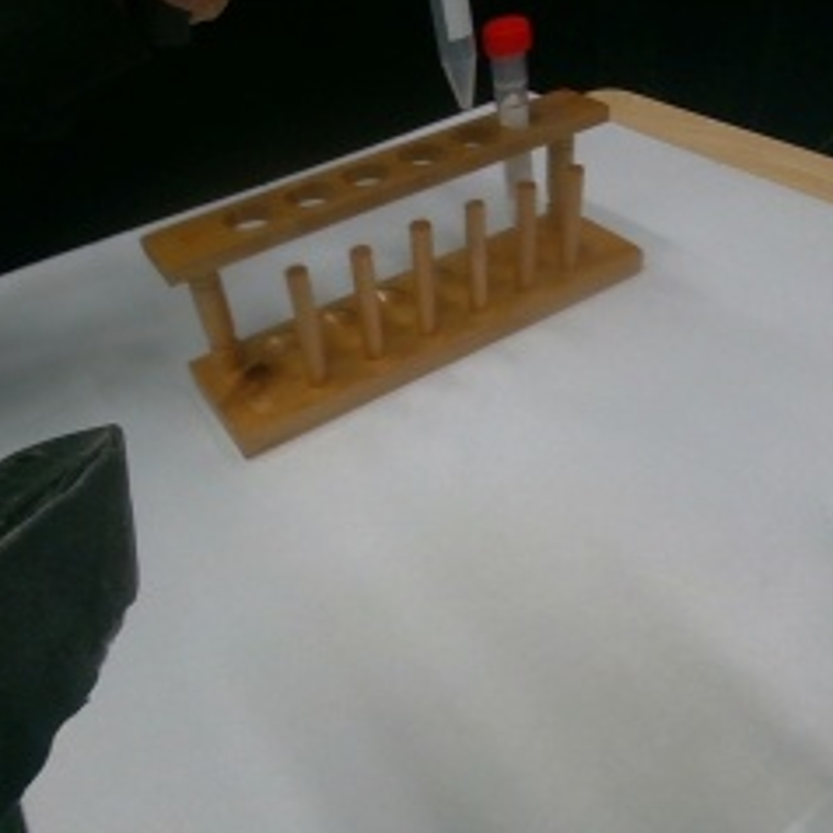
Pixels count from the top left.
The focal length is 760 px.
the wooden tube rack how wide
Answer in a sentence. That'd be about 104 mm.
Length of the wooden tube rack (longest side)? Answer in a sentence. It comes to about 196 mm.
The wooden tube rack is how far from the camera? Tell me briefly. Close to 358 mm.
